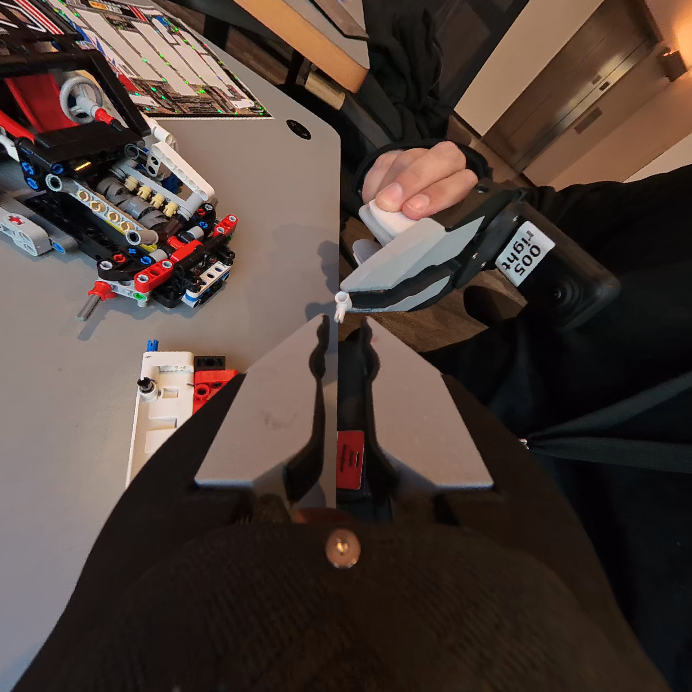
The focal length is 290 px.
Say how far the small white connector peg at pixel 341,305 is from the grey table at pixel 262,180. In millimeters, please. Best guess: 220 millimeters.
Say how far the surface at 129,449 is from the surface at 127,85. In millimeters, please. Best guess: 312 millimeters.
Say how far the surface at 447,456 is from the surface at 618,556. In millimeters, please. Best guess: 204 millimeters.
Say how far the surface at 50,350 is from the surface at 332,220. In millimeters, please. Best guess: 266 millimeters.
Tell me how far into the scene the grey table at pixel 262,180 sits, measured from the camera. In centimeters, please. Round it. It's 29 centimeters away.
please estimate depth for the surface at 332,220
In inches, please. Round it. About 13 inches from the camera.
